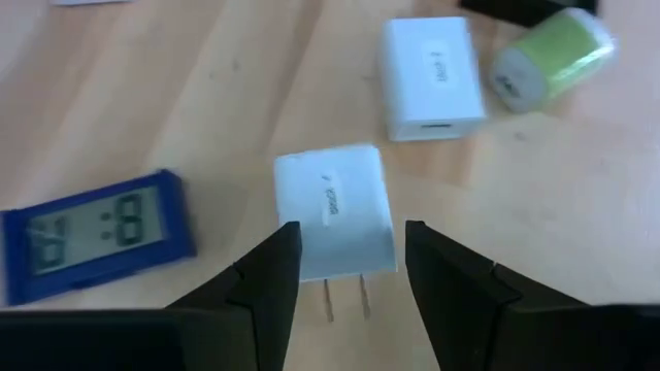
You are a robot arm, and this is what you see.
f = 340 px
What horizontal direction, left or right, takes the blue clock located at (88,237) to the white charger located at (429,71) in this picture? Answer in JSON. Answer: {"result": "right"}
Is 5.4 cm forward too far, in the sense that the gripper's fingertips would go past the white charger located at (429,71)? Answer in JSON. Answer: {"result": true}
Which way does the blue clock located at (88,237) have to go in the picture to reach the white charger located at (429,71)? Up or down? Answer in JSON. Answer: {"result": "up"}
